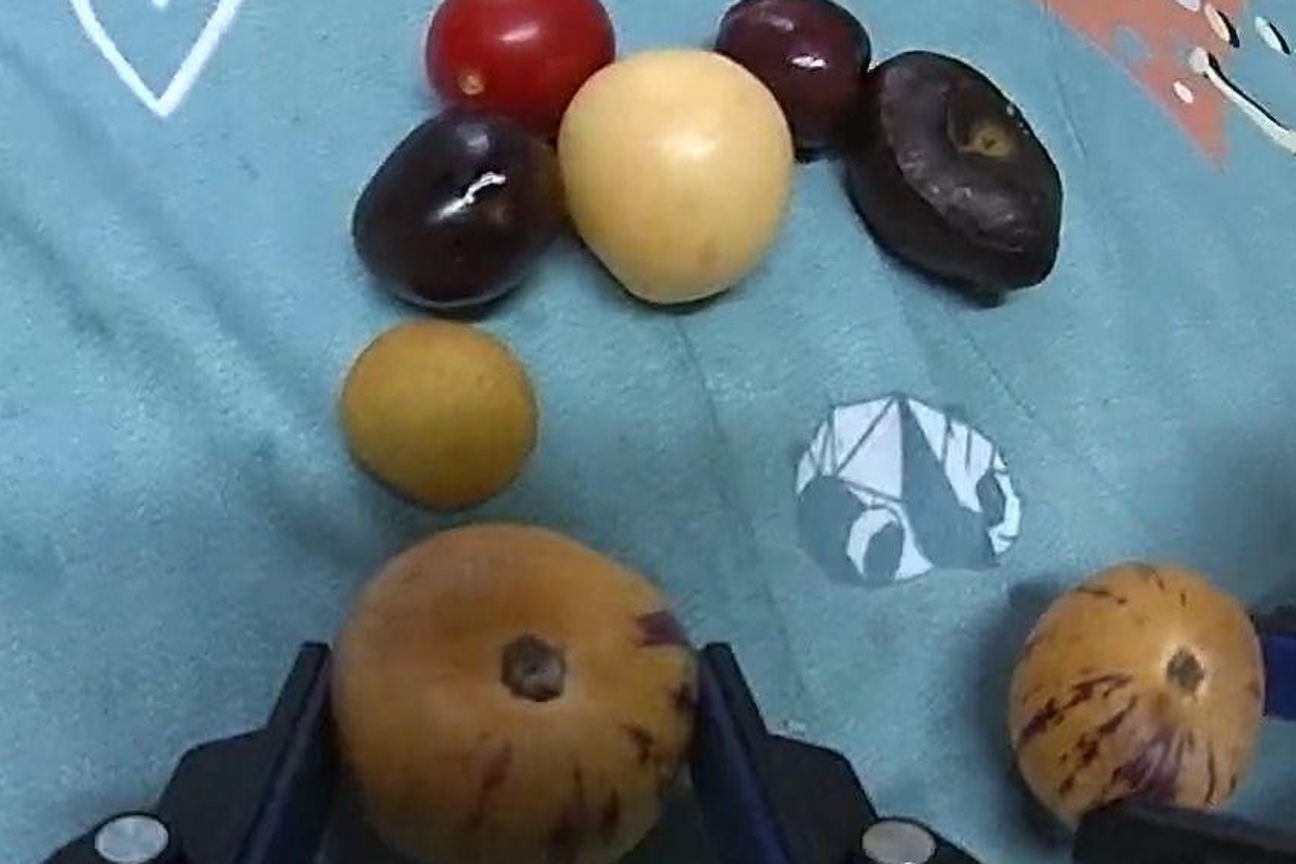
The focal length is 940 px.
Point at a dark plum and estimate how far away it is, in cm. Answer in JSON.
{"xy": [456, 210], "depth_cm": 13.0}
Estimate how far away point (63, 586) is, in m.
0.126
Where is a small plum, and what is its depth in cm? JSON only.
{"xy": [796, 48], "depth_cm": 15.0}
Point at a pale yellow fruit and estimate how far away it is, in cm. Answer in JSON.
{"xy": [677, 172], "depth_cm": 12.9}
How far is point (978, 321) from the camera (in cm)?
16.1
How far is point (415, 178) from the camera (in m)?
0.130
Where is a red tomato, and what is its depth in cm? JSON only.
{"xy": [519, 35], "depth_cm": 14.0}
